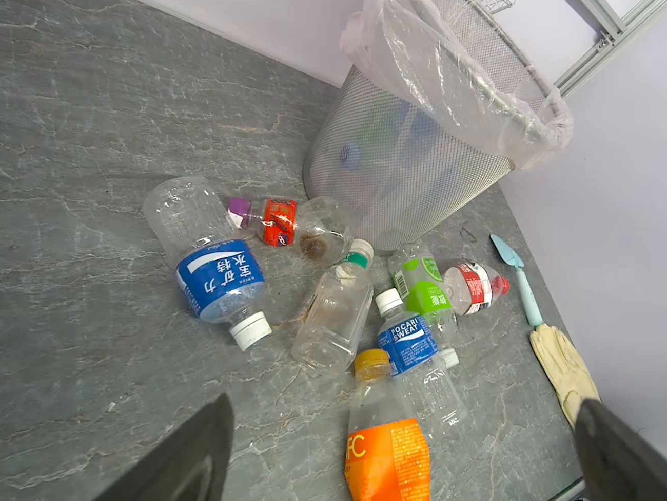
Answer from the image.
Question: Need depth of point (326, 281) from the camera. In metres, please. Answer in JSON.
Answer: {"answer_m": 0.408}

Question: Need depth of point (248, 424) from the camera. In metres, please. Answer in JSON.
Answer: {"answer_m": 0.346}

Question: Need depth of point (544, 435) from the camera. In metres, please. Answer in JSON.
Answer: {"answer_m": 0.512}

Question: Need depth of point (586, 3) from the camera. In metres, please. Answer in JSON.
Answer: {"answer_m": 0.600}

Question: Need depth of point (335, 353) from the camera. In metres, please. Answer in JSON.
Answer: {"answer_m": 0.360}

